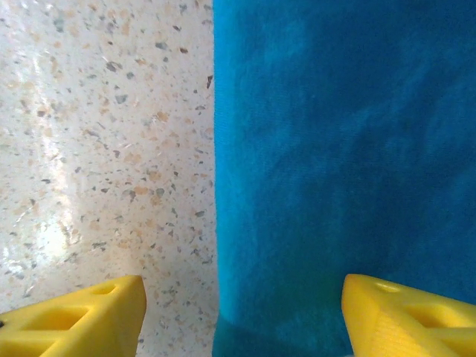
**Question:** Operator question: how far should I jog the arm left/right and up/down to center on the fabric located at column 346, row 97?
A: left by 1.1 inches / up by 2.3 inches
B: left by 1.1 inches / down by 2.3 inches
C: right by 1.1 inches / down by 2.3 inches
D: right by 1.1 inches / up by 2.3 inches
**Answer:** D

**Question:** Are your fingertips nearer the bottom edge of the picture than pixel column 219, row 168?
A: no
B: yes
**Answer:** B

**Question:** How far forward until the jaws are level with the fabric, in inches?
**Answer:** 0.6 inches

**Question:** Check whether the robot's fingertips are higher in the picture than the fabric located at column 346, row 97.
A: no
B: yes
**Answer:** A

